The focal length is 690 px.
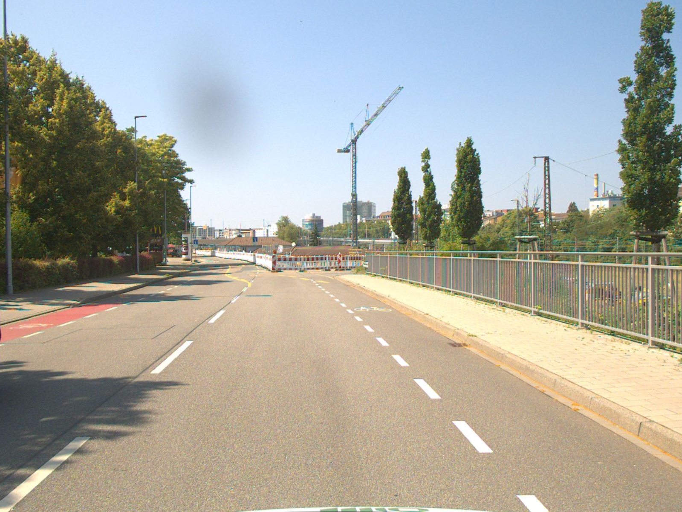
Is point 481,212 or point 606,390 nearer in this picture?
point 606,390

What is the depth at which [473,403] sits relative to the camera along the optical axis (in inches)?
277

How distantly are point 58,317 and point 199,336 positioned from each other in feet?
21.8

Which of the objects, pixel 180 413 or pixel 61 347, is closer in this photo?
pixel 180 413

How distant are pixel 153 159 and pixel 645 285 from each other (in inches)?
2289

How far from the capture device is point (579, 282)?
1251 cm

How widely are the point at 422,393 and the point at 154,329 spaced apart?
7.59 metres

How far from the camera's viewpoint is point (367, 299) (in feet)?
73.5

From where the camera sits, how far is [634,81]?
13390mm

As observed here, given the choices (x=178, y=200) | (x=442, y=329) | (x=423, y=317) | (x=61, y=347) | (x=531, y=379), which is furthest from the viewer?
(x=178, y=200)

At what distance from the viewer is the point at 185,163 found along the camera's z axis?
76791mm

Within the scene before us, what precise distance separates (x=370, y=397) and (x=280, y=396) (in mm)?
958

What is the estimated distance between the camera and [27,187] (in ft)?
105

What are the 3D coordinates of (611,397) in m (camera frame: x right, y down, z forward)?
(2.68, 1.34, 6.85)

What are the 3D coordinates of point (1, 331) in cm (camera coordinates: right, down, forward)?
(-367, 78, 744)

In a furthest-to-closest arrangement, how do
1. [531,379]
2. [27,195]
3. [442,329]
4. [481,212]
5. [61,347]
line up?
[27,195], [481,212], [442,329], [61,347], [531,379]

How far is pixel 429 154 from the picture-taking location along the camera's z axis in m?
34.3

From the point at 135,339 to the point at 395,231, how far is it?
1193 inches

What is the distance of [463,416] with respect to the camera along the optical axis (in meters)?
6.46

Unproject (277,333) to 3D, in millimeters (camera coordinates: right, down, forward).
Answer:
(-1184, 1373, 12783)

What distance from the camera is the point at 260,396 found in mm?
7350

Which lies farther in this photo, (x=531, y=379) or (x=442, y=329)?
(x=442, y=329)

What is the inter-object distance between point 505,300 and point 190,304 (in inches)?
358
